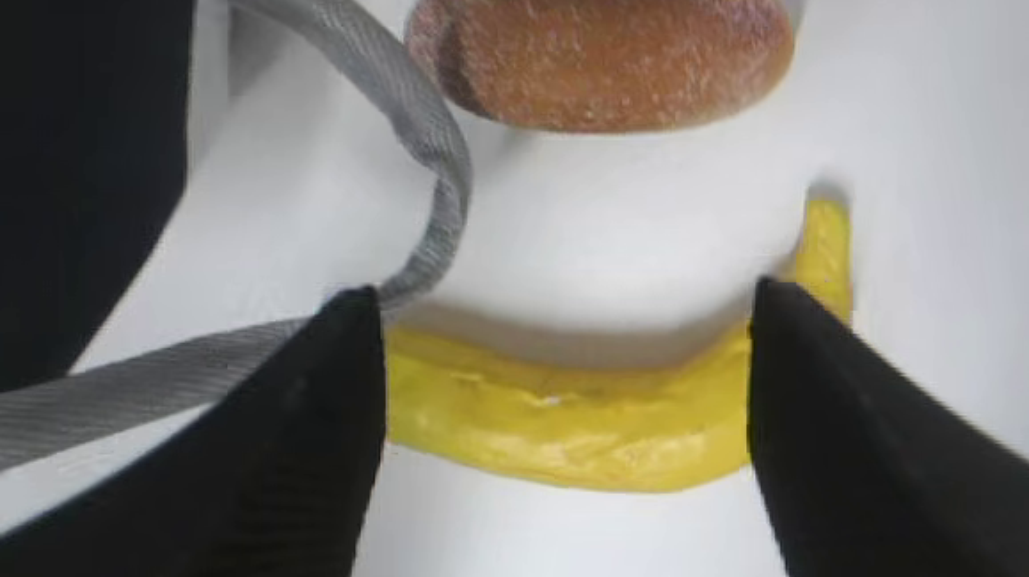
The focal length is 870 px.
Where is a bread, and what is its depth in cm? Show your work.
Position in the image: (578, 23)
Edges: (409, 26), (789, 26)
Apparent size = 789 - 409 = 380 px
True size ≈ 11.4 cm
Depth = focal length · true size / apparent size = 870 · 11.4 / 380 = 26.1 cm
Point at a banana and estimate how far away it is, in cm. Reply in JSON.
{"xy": [637, 428], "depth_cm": 27.2}
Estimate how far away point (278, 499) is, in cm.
8.1
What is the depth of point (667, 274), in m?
0.301
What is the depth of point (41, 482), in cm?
37.0
